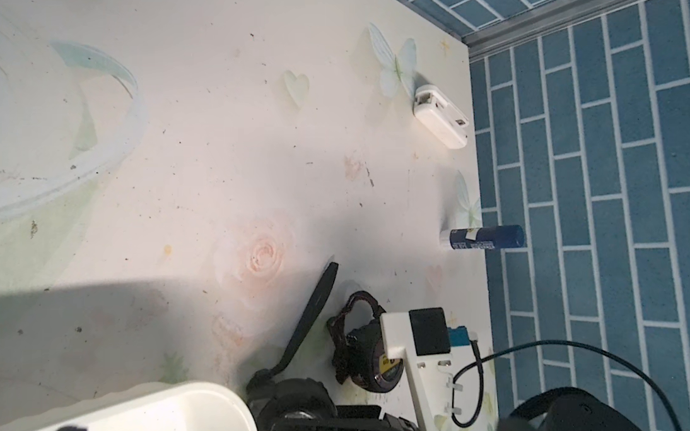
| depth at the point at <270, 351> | 0.36 m |
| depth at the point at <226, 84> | 0.34 m |
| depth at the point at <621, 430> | 0.26 m |
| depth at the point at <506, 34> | 0.69 m |
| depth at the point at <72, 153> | 0.24 m |
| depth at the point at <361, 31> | 0.49 m |
